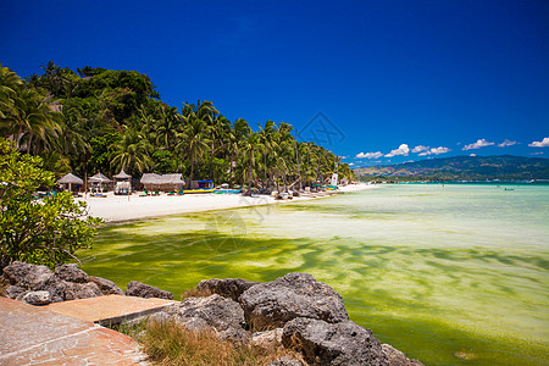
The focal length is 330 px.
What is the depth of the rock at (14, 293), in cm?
535.9
